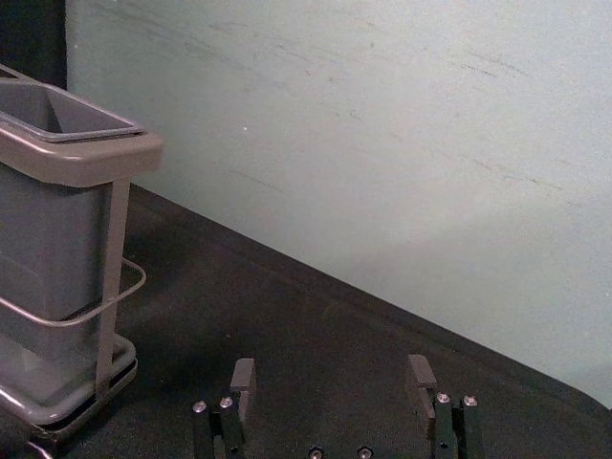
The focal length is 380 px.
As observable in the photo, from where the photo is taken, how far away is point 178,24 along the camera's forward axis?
0.69m

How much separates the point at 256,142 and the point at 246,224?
0.17m

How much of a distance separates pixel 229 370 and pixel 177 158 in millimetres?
607

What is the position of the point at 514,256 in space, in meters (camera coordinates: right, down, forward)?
(0.362, 0.046, 0.646)

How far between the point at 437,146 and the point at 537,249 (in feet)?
0.80

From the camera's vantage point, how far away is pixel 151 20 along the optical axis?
70.0 cm

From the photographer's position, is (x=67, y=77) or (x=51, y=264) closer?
(x=51, y=264)

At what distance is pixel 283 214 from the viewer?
2.490ft

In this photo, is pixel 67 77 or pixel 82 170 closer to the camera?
pixel 82 170

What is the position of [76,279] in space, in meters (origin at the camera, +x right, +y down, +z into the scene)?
(-0.107, 0.023, 0.175)

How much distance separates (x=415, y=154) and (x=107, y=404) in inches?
22.31

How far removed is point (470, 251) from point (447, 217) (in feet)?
0.25

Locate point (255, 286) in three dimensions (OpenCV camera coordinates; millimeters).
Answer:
(-48, 55, 370)

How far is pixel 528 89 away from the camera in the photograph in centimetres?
55.8

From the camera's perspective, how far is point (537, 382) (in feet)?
1.21

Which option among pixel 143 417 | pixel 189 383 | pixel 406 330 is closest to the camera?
pixel 143 417

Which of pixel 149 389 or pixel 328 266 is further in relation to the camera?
pixel 328 266

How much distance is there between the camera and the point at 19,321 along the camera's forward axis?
0.600ft

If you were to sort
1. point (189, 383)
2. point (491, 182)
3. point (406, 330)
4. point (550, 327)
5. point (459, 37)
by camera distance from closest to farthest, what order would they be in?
point (189, 383)
point (406, 330)
point (459, 37)
point (491, 182)
point (550, 327)

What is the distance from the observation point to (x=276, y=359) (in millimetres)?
303

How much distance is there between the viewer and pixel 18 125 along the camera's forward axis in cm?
13.3

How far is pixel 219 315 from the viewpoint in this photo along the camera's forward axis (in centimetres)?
32.4

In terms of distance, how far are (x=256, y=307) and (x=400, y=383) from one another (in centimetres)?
14.2
